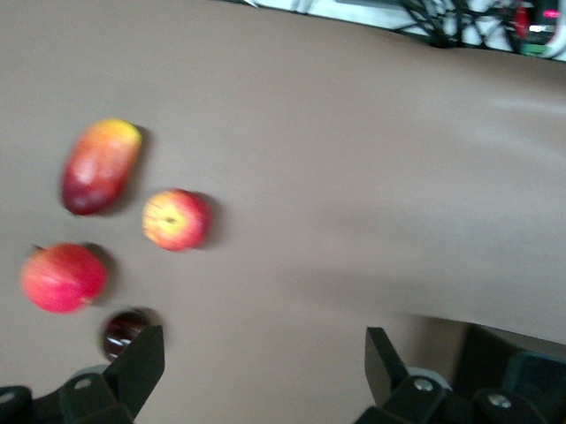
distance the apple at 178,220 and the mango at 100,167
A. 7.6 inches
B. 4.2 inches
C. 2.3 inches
B
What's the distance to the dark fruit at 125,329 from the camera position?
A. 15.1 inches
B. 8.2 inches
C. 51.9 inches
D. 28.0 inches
A
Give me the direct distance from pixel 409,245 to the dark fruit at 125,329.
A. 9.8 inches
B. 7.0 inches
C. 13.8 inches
C
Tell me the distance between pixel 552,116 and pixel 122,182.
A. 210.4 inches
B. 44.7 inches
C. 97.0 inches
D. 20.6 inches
D
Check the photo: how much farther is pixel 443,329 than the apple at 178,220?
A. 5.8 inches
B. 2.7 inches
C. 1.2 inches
B
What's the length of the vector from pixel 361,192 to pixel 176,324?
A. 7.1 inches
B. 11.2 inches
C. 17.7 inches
B
